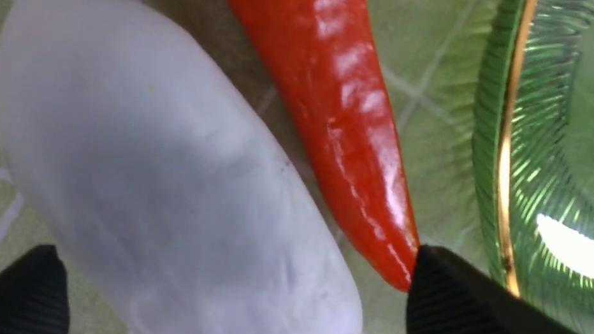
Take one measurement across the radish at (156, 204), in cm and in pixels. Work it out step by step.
Actual span ≈ 5.1 cm
Opposite edges: (79, 267), (261, 119)
Apparent span = √((261 − 79)² + (267 − 119)²) = 235 px
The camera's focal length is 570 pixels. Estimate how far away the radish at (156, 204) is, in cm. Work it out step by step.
Depth = focal length × actual span ÷ apparent span = 570 × 5.1 ÷ 235 = 12.4 cm
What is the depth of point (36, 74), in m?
0.116
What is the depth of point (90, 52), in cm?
11.4
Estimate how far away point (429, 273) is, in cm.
10.7
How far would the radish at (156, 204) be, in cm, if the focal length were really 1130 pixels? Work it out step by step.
Depth = focal length × actual span ÷ apparent span = 1130 × 5.1 ÷ 235 = 24.5 cm
